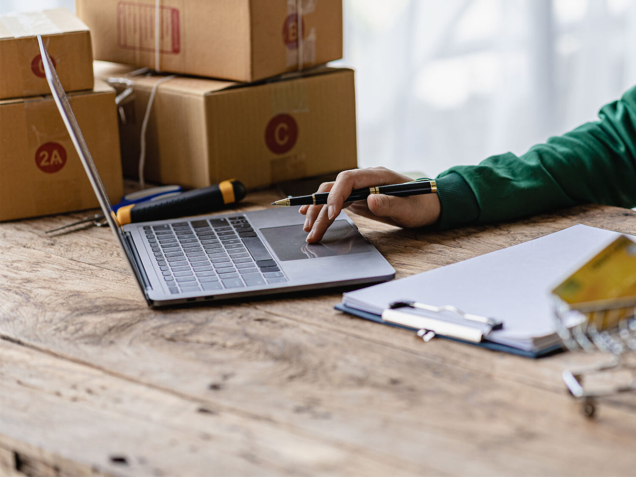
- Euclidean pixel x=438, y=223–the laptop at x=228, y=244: 0.19 metres
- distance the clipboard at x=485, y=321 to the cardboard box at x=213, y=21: 0.52 metres
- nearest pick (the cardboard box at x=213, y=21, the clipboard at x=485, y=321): the clipboard
